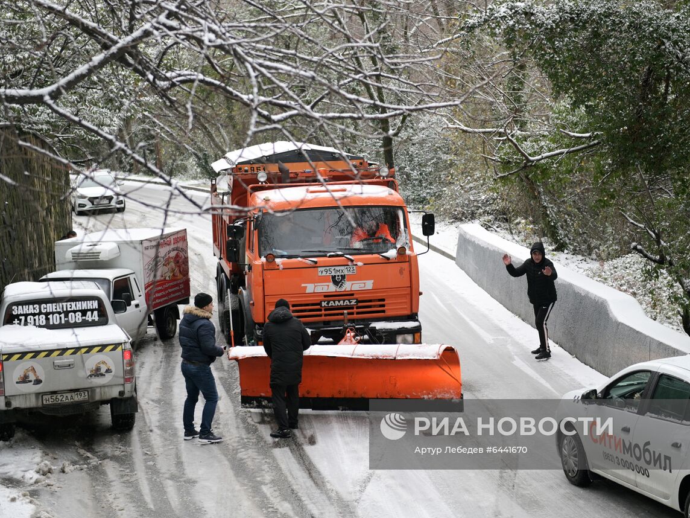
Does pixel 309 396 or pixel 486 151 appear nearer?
pixel 309 396

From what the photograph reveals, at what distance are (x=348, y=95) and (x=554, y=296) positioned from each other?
8619mm

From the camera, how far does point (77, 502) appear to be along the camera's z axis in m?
8.48

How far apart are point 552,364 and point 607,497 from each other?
5.07 metres

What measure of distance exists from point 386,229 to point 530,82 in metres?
12.3

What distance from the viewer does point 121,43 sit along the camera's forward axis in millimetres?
5602

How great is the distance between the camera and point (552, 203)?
23.5 meters

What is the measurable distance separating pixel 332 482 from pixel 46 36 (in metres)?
4.97

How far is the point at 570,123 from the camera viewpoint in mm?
16394

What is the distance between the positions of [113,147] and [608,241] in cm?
1848

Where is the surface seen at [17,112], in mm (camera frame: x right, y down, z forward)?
(-4959, -2219, 13135)

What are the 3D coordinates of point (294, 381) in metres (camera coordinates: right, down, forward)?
(-0.59, 1.43, 10.03)

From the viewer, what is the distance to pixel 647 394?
749 centimetres

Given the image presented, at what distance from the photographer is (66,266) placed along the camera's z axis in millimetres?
16265

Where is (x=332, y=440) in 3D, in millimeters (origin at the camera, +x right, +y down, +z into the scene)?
(-150, 2114, 10034)

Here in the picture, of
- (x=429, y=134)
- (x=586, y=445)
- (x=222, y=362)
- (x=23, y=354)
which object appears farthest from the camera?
(x=429, y=134)

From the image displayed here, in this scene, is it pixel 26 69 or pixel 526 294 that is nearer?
pixel 26 69

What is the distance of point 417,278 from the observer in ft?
39.5

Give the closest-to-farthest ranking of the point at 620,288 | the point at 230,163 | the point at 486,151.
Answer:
the point at 230,163 → the point at 620,288 → the point at 486,151

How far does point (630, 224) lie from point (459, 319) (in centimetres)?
554

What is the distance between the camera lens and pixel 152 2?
6402 millimetres

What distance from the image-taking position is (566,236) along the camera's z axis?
2397 cm
